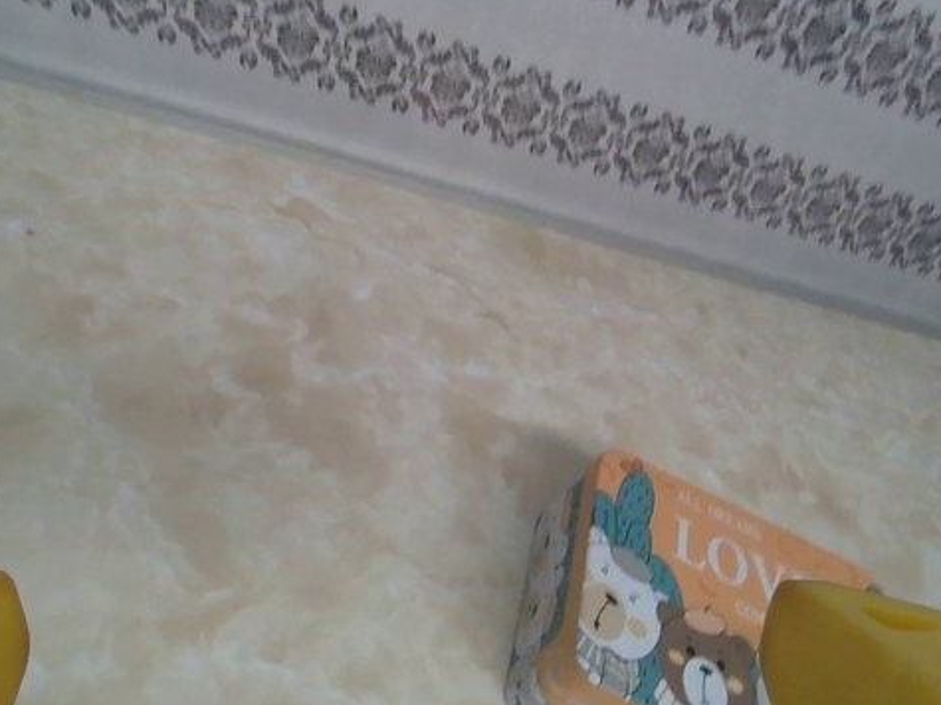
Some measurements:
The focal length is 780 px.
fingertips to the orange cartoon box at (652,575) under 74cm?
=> yes
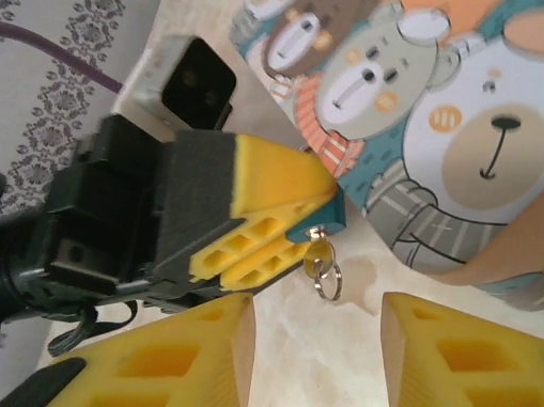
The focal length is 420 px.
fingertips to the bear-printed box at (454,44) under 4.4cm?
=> no
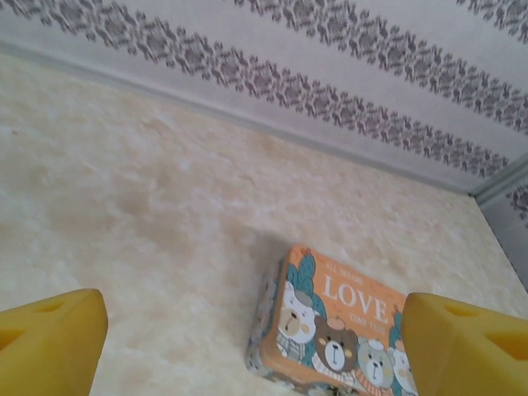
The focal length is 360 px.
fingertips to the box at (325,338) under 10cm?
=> no
